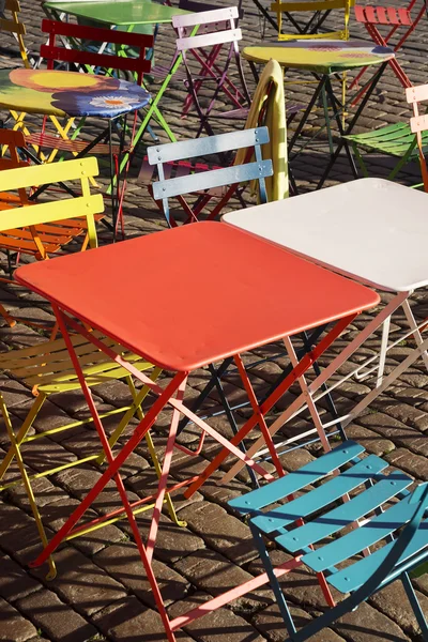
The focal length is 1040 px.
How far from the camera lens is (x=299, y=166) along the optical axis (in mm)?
9000

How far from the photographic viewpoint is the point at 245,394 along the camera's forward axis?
18.1 ft

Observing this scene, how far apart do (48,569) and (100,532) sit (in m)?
0.31

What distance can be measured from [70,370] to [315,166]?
16.8ft

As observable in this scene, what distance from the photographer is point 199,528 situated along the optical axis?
4.45m

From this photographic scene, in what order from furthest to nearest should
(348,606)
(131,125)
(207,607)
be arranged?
(131,125), (207,607), (348,606)

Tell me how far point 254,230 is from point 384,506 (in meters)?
1.33

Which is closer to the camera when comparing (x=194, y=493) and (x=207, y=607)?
(x=207, y=607)

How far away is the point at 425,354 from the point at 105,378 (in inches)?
68.0

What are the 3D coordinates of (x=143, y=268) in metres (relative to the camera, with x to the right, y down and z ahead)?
(-0.28, -0.21, 4.11)

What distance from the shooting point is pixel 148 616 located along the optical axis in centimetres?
392

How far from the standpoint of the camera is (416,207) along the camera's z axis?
4.78 meters

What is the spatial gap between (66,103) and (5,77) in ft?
3.08

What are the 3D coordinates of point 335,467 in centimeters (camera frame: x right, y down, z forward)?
(44, 53, 379)

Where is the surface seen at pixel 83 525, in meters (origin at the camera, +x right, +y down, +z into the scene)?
(-0.53, 0.84, 4.29)

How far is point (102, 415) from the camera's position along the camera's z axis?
473 cm

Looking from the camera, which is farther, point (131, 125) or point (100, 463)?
point (131, 125)

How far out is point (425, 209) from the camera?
4.77 m

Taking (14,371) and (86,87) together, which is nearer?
(14,371)

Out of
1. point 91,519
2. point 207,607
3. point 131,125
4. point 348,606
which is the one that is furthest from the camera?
point 131,125

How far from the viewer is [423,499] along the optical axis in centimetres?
278

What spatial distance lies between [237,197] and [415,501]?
4723 millimetres

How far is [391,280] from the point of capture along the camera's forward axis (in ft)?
12.9
